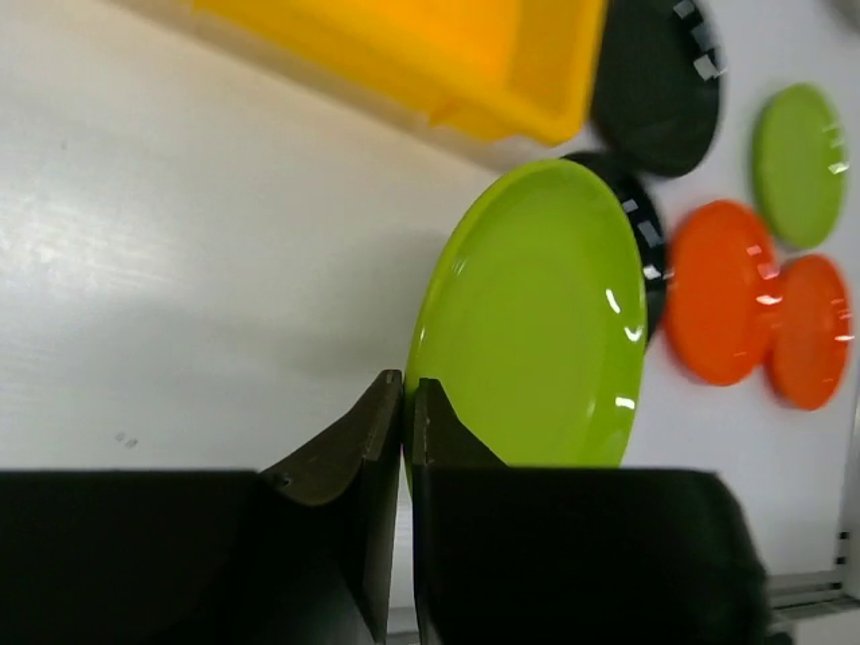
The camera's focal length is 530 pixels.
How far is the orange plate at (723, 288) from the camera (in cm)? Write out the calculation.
True size ≈ 15.0 cm
Edge pixels: (718, 385), (730, 202)
Apparent size = sqrt((730 - 718)^2 + (385 - 202)^2) = 183 px
Depth = focal length * true size / apparent size = 530 * 15.0 / 183 = 43.4 cm
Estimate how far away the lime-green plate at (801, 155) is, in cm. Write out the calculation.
True size ≈ 14.9 cm
Edge pixels: (800, 83), (800, 247)
Apparent size = 247 - 83 = 164 px
Depth = focal length * true size / apparent size = 530 * 14.9 / 164 = 48.2 cm
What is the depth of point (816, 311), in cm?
51.4
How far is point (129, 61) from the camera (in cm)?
22.4
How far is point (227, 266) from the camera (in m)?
0.247
